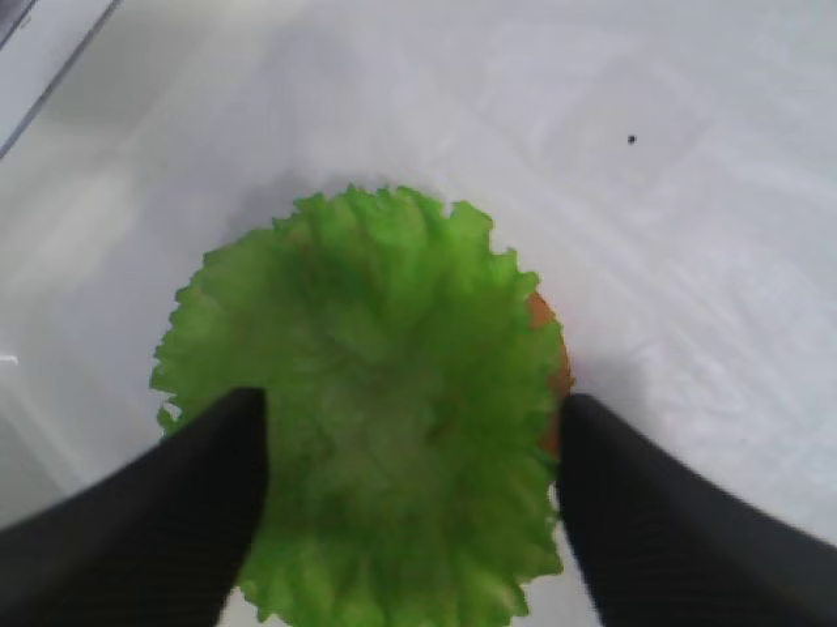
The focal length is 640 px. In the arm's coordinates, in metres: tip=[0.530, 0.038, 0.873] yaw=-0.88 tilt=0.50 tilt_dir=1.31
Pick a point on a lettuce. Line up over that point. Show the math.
Lettuce: at (373, 418)
Spot straight below the gripper: (441, 412)
Error right in the picture ≈ -0.015 m
Error up in the picture ≈ -0.002 m
Picture right, in the arm's axes = (cos(yaw), sin(yaw)) = (cos(-0.88), sin(-0.88)) = (0.637, -0.771)
Picture up, in the arm's axes = (-sin(yaw), cos(yaw)) = (0.771, 0.637)
Move = error right × picture right + error up × picture up = -0.015 × (0.637, -0.771) + (-0.002) × (0.771, 0.637) = (-0.011, 0.010) m
Goal = tip + move = (0.530, 0.038) + (-0.011, 0.010) = (0.519, 0.048) m
Distance to move = √((-0.011)² + 0.010²) = 0.015 m
Lined up already (within 0.02 m)? 0.015 < 0.02, so yes
